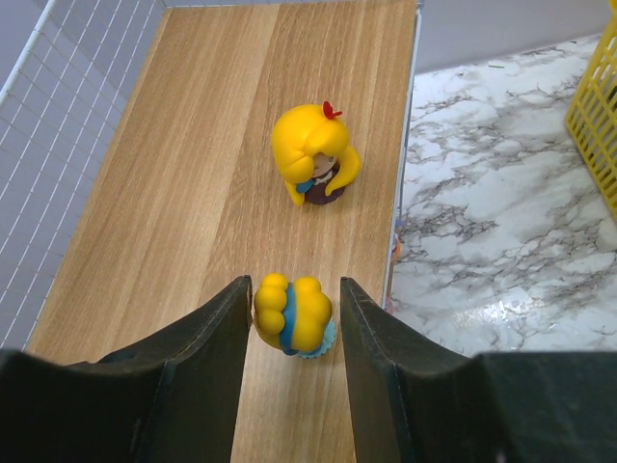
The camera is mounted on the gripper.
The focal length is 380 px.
What's farther from the viewpoint: the red bow at (329, 111) or point (524, 40)?
Answer:
point (524, 40)
How much distance separates the camera from point (523, 112) in cm?
Answer:
66.5
Which one's further back, point (513, 177) or point (130, 298)?
Answer:
point (513, 177)
How far away from the viewer does point (446, 268) sit in cm?
Answer:
59.3
